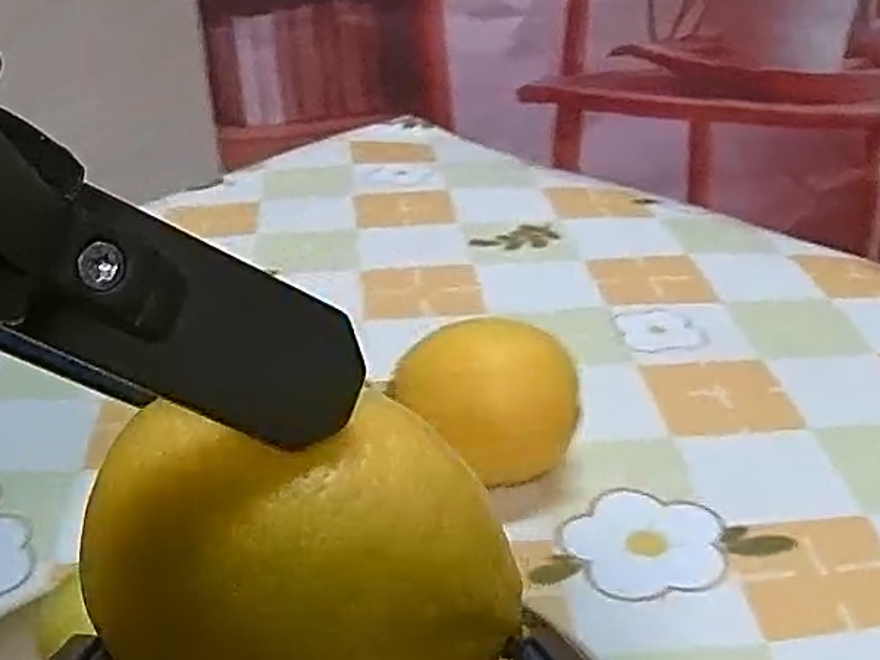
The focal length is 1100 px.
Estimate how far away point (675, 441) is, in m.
0.385
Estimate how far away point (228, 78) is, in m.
0.939
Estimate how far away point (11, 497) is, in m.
0.396
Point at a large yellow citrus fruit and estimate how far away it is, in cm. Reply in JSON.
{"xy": [335, 590], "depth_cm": 12.6}
